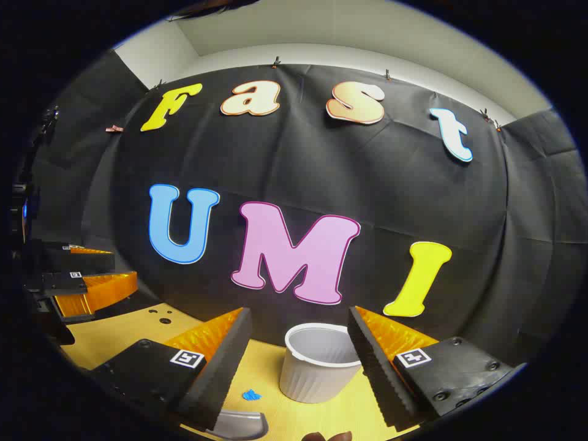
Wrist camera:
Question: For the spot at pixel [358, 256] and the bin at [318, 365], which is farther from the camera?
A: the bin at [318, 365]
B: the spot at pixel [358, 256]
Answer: B

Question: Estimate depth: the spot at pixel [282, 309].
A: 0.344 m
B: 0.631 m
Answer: B

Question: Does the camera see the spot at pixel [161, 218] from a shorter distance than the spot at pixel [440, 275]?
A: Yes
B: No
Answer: B

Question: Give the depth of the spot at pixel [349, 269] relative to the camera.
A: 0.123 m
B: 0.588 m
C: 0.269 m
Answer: B

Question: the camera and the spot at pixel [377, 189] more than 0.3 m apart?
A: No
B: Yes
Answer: B

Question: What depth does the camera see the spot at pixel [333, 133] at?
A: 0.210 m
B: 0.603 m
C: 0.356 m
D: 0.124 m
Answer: B

